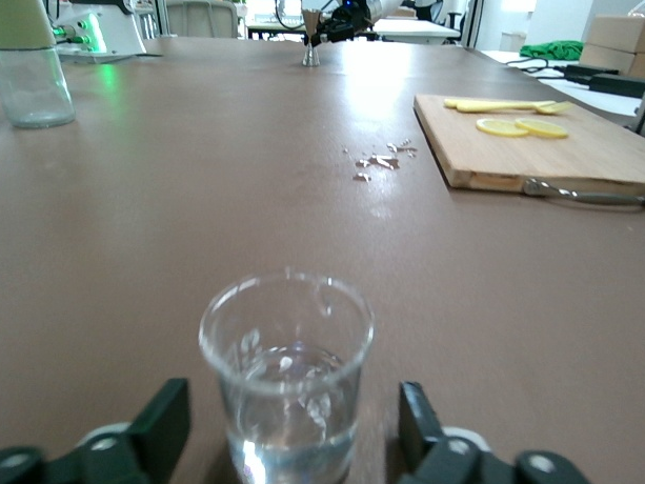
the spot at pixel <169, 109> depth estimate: 56.5 centimeters
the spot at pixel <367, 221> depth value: 29.4 centimeters
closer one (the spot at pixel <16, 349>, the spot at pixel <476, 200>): The spot at pixel <16, 349>
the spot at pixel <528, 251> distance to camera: 26.2 centimeters
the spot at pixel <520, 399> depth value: 16.3 centimeters
